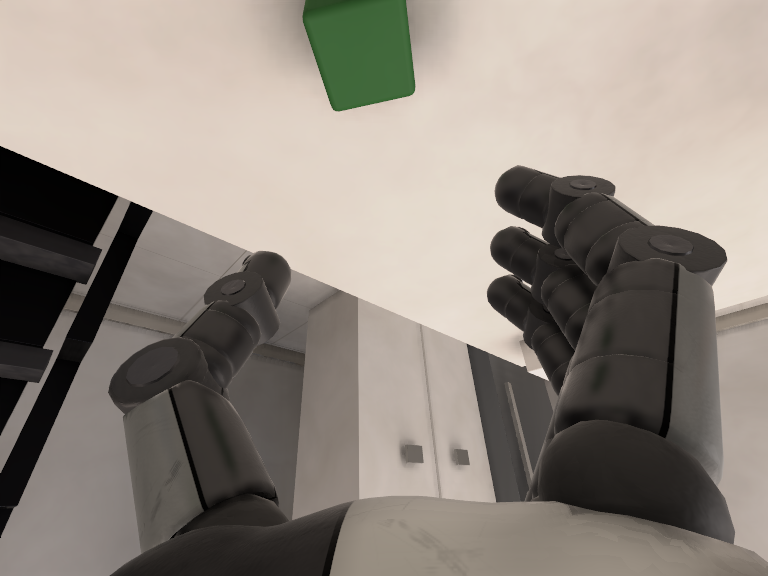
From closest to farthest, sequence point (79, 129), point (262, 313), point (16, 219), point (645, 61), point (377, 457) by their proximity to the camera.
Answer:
point (262, 313) < point (645, 61) < point (79, 129) < point (16, 219) < point (377, 457)

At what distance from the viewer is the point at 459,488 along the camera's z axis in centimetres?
164.0

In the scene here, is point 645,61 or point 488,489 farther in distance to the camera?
point 488,489

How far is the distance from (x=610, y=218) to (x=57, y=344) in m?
2.29

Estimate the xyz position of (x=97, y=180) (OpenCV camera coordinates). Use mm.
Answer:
(-245, -92, 291)

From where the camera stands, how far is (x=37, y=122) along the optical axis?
9.69 inches

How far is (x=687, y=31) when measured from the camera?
21.6 centimetres

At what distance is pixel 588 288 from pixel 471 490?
193.1cm

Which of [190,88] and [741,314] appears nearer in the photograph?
[190,88]

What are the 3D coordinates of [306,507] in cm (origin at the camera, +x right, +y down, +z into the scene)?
(-32.7, 92.7, 143.6)

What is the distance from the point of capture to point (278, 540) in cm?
3.6

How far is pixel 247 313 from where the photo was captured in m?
0.11

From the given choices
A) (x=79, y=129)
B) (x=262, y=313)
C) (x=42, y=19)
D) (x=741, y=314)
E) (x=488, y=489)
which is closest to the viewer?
(x=262, y=313)

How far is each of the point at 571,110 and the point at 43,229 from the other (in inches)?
42.19

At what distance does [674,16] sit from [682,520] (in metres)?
0.30

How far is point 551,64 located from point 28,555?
222.3 centimetres

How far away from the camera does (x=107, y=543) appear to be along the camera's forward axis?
1.50m

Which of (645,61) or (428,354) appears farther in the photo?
(428,354)

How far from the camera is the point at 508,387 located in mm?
2070

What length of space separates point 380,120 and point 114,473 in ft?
6.90

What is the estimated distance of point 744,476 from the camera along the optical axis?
2072 millimetres

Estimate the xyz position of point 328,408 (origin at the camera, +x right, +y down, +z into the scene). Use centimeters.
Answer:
(-25.5, 55.3, 156.0)

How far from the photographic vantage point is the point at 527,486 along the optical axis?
72.40 inches
